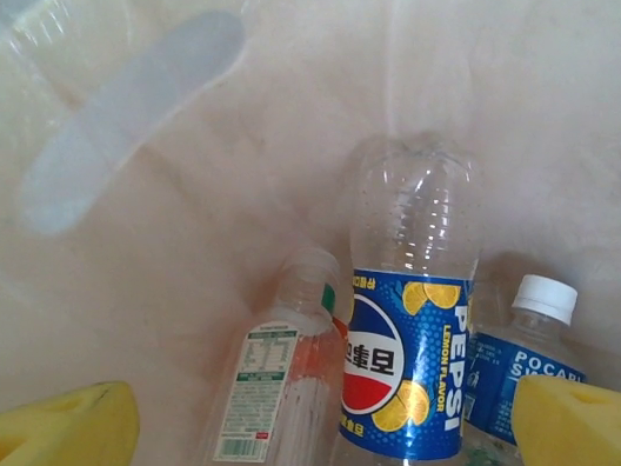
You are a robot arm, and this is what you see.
point x=587, y=113 ↔ point x=378, y=463 distance (centimetres):
16.3
point x=385, y=315 camera distance (centimetres):
19.9
point x=378, y=463 distance to camera (centimetres):
19.6
distance from camera to point x=302, y=24 (centimetres):
15.1
